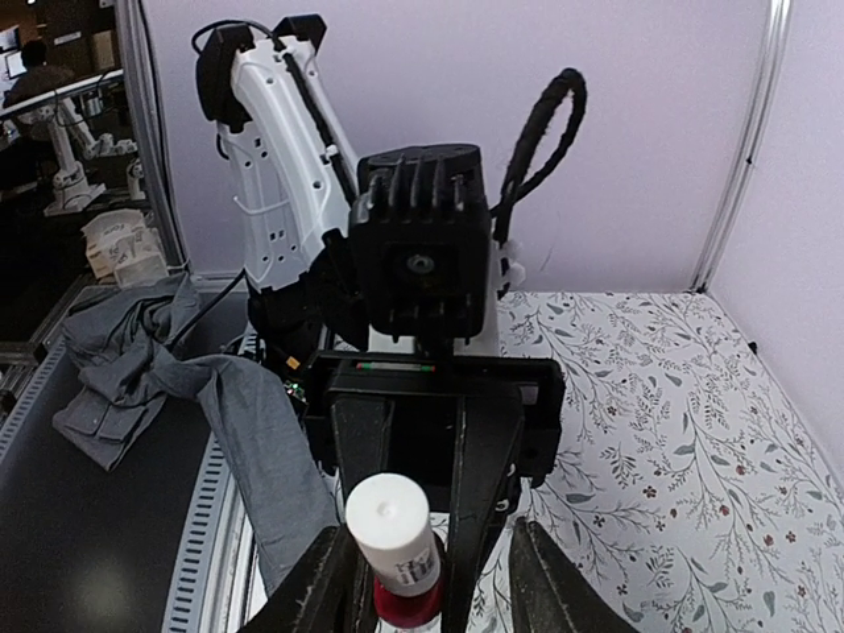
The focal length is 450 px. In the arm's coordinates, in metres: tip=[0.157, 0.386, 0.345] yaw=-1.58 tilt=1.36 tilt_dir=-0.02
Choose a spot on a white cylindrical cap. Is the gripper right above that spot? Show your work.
White cylindrical cap: at (388, 514)
Where the gripper would land: (429, 543)
Offset right in the image ≈ -0.009 m
Offset up in the image ≈ -0.005 m (measured parallel to the ground, though from here the point appears above the landing spot)
Image right, in the arm's axes = (cos(yaw), sin(yaw)) = (cos(-1.58), sin(-1.58)) = (-0.009, -1.000)
Image up, in the arm's axes = (-sin(yaw), cos(yaw)) = (1.000, -0.009)
Move = offset right × image right + offset up × image up = -0.009 × (-0.009, -1.000) + (-0.005) × (1.000, -0.009) = (-0.005, 0.009) m
Goal = tip + move = (0.157, 0.386) + (-0.005, 0.009) = (0.152, 0.395) m
Distance to move = √((-0.005)² + 0.009²) = 0.010 m
Lined up (within 0.02 m)? 0.010 < 0.02, so yes
